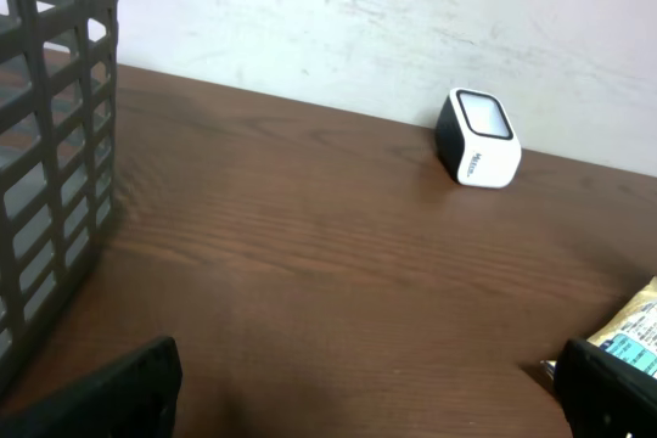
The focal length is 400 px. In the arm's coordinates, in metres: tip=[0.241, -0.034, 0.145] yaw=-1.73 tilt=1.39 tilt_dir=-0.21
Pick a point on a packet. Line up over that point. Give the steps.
Packet: at (647, 336)
Where the gripper would land: below the image
Error right in the image ≈ 0.262 m
Error up in the image ≈ 0.138 m
Image right, in the arm's axes = (cos(yaw), sin(yaw)) = (cos(-1.73), sin(-1.73)) = (-0.159, -0.987)
Image up, in the arm's axes = (-sin(yaw), cos(yaw)) = (0.987, -0.159)
Move = error right * image right + error up * image up = 0.262 * (-0.159, -0.987) + 0.138 * (0.987, -0.159) = (0.095, -0.281) m
New position = tip + move = (0.241, -0.034) + (0.095, -0.281) = (0.336, -0.315) m
Distance to move = sqrt(0.095^2 + (-0.281)^2) = 0.297 m
Lined up already (within 0.02 m)? 0.297 >= 0.02, so no
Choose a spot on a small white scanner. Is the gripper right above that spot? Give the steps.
Small white scanner: at (477, 144)
Where the gripper would land: below the image
Error right in the image ≈ 0.166 m
Error up in the image ≈ 0.387 m
Image right, in the arm's axes = (cos(yaw), sin(yaw)) = (cos(-1.73), sin(-1.73)) = (-0.159, -0.987)
Image up, in the arm's axes = (-sin(yaw), cos(yaw)) = (0.987, -0.159)
Move = error right * image right + error up * image up = 0.166 * (-0.159, -0.987) + 0.387 * (0.987, -0.159) = (0.356, -0.225) m
New position = tip + move = (0.241, -0.034) + (0.356, -0.225) = (0.597, -0.259) m
Distance to move = sqrt(0.356^2 + (-0.225)^2) = 0.421 m
Lined up (within 0.02 m)? 0.421 >= 0.02, so no
